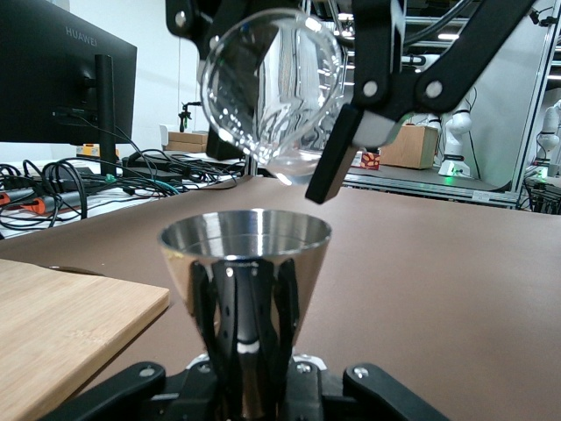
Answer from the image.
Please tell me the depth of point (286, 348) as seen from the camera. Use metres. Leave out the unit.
0.087
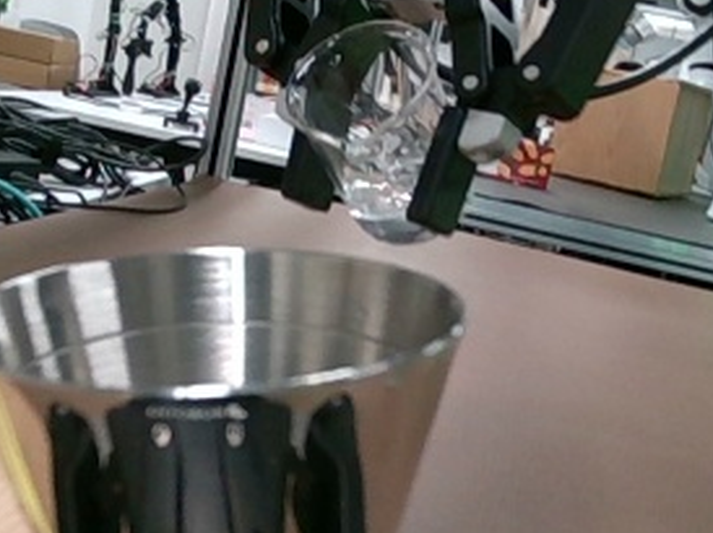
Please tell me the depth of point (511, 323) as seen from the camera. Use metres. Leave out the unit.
0.920
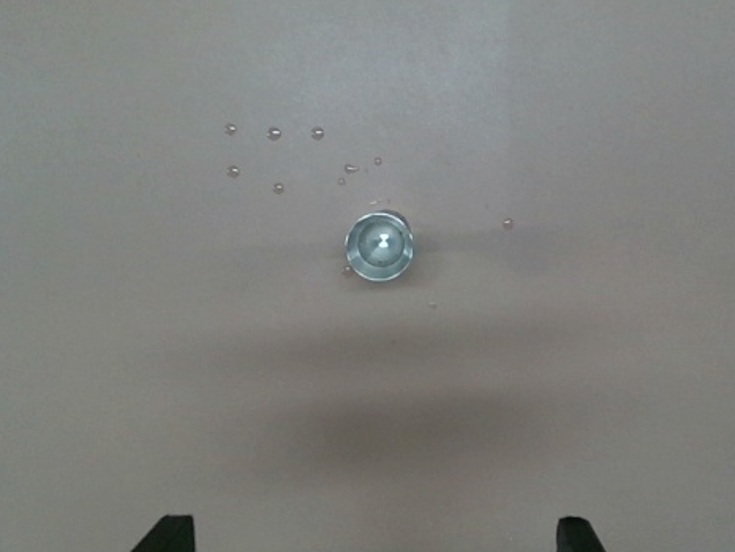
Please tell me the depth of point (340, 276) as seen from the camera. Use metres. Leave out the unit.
0.551
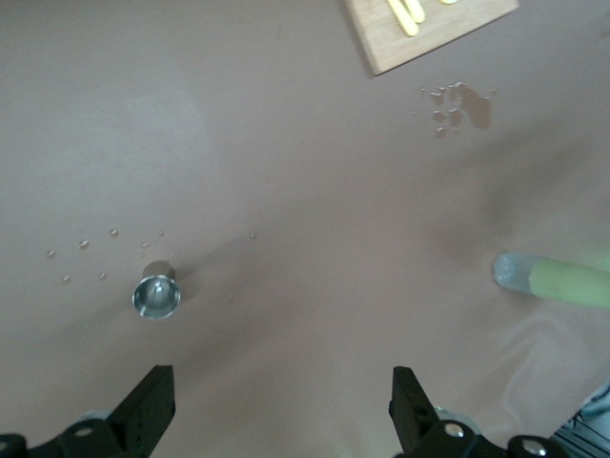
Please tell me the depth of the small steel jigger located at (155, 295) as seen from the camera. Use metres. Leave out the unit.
0.479
